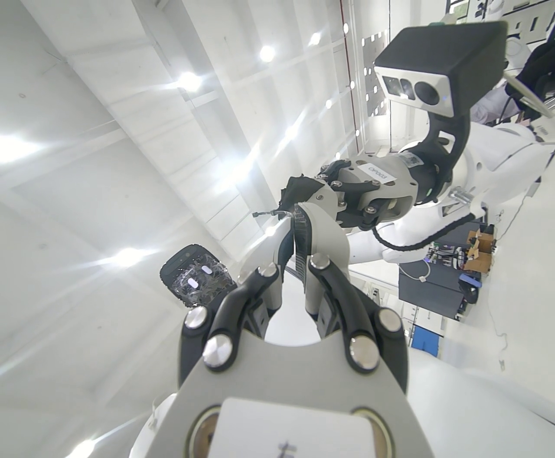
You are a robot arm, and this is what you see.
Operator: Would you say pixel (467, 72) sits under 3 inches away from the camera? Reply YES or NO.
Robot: NO
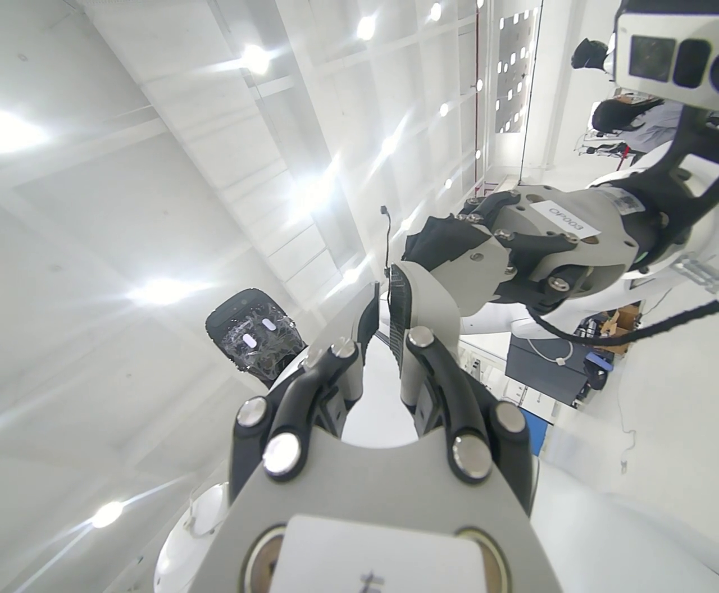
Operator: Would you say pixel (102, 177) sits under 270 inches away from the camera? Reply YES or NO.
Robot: YES
